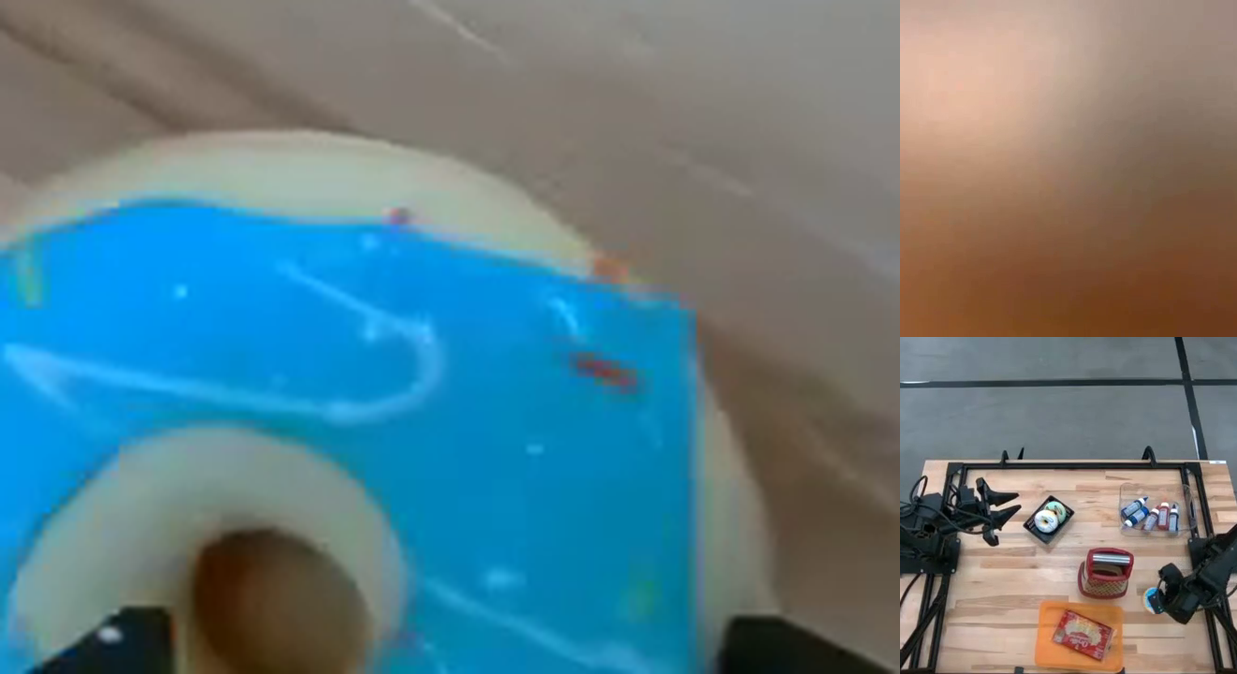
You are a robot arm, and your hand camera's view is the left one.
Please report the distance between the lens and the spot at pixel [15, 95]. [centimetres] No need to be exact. ~14 centimetres
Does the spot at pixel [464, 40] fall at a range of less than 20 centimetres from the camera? yep
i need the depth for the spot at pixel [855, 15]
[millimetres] ~125 millimetres
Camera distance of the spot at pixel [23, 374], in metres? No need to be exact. ~0.11 metres
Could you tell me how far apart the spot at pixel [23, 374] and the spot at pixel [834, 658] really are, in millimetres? ~63 millimetres
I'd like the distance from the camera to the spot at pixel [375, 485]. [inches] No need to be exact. ~4 inches
